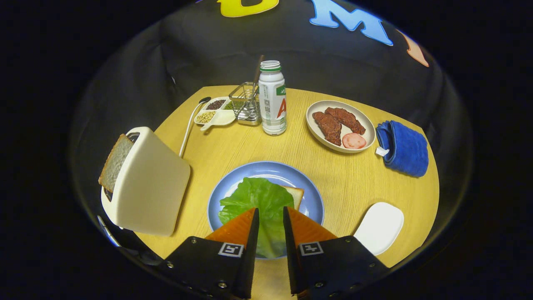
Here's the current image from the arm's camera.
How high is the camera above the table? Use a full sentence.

The lens's height over the table is 262 millimetres.

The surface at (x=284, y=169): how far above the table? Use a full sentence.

Relative to the table, the height of the surface at (x=284, y=169) is 25 millimetres.

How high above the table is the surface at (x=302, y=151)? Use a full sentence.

The surface at (x=302, y=151) is 0 millimetres above the table.

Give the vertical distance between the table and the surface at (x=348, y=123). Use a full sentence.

Measured up from the table, the surface at (x=348, y=123) is at 23 millimetres.

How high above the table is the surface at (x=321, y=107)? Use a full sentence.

Measured up from the table, the surface at (x=321, y=107) is at 20 millimetres.

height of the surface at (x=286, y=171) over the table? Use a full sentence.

Measured up from the table, the surface at (x=286, y=171) is at 23 millimetres.

